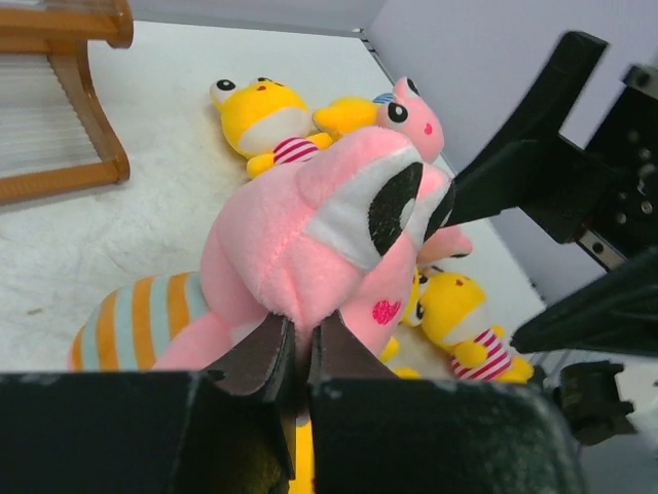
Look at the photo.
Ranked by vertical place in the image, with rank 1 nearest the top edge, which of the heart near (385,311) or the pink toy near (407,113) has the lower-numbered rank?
the pink toy
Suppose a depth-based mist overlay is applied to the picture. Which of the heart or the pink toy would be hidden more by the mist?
the pink toy
